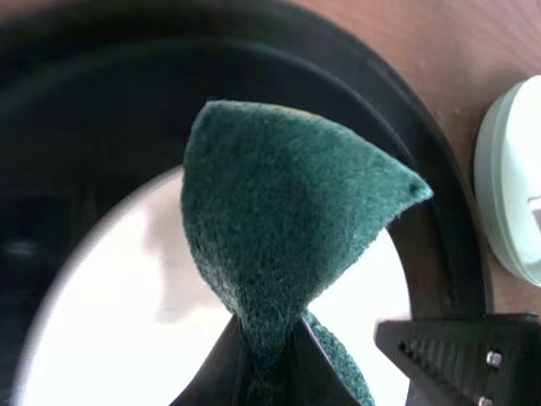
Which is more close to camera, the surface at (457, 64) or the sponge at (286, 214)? The sponge at (286, 214)
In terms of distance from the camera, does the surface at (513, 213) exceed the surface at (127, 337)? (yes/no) Yes
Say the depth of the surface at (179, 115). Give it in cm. 16 cm
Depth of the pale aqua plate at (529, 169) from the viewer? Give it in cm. 35 cm
